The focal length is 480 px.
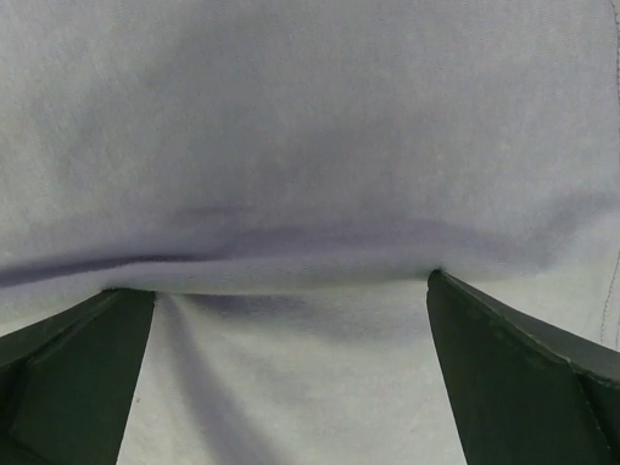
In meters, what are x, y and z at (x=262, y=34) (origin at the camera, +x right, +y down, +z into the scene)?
(-0.012, -0.051, 0.121)

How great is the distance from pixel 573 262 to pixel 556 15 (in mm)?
74

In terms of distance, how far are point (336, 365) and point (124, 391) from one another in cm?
7.4

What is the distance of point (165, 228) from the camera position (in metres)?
0.134

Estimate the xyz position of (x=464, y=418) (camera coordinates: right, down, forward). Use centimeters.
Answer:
(3.8, 4.5, 11.8)

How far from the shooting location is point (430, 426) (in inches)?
7.34

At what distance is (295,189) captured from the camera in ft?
0.457

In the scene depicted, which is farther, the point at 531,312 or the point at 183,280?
the point at 531,312

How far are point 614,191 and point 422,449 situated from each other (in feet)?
0.390

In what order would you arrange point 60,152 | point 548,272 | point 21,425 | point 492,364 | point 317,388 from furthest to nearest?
point 317,388 → point 548,272 → point 60,152 → point 492,364 → point 21,425

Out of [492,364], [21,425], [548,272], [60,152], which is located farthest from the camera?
[548,272]

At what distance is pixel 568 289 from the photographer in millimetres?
159

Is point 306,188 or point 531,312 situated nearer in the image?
point 306,188

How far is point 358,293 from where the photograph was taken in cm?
15.5

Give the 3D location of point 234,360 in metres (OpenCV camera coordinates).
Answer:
(-0.026, 0.044, 0.162)

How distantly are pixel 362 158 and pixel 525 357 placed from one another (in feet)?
0.233

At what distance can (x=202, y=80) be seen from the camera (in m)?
0.124

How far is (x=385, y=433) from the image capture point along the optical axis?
188 millimetres

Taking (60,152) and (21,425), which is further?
(60,152)

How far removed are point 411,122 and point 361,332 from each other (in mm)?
71

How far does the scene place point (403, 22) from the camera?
0.409ft

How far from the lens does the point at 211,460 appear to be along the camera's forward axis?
18.2 cm
